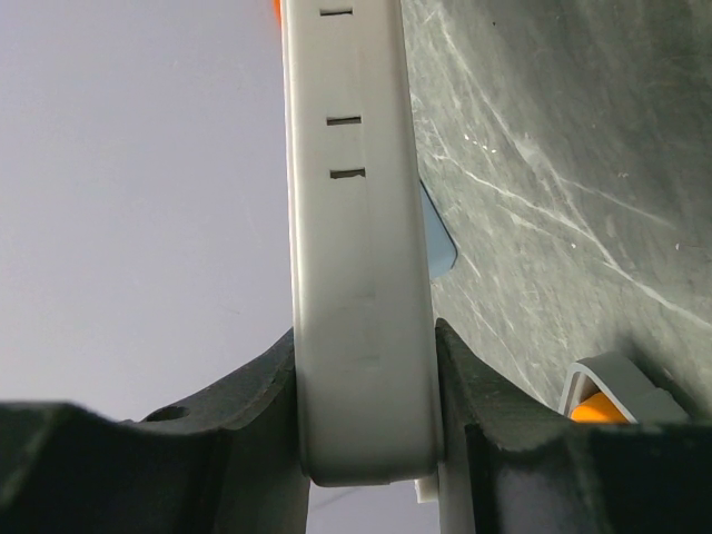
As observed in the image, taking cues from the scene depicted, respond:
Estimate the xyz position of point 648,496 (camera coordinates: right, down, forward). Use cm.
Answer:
(1.9, 1.5, 2.9)

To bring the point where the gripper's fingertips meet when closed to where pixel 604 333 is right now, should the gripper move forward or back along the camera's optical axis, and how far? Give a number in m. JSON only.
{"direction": "forward", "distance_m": 0.051}

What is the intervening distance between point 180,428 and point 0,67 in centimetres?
64.7

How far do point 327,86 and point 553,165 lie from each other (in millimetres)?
118

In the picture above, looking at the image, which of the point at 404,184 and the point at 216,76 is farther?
the point at 216,76

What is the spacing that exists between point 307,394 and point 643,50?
0.129 metres

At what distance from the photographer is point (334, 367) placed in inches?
3.90

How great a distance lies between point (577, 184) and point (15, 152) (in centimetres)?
60.8

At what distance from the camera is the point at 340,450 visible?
0.098 m

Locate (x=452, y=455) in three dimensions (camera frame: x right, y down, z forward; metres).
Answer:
(0.018, 0.035, 0.087)

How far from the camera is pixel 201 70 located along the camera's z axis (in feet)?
1.935

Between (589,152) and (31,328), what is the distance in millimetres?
640

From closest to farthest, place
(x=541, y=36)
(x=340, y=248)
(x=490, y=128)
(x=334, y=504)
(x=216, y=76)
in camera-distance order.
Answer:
(x=340, y=248) → (x=541, y=36) → (x=490, y=128) → (x=216, y=76) → (x=334, y=504)

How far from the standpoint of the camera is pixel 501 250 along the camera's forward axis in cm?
27.4

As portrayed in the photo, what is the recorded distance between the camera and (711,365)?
14.5cm

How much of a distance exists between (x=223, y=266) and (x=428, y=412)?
0.561m

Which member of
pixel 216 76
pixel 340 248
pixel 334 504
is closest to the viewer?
pixel 340 248

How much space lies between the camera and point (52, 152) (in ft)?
1.876

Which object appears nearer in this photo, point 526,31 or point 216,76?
point 526,31

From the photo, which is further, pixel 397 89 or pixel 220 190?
pixel 220 190

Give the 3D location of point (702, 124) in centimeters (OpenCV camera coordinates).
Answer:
(9.1, -3.8, 11.8)

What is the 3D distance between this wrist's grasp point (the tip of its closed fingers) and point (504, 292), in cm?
16.6

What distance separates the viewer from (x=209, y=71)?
1.940 feet

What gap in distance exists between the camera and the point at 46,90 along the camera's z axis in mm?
562

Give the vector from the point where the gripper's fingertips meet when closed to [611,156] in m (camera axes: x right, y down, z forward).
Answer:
(0.079, -0.056, 0.007)

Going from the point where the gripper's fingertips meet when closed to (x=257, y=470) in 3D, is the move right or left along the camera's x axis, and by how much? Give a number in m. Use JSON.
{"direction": "left", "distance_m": 0.023}

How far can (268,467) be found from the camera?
78mm
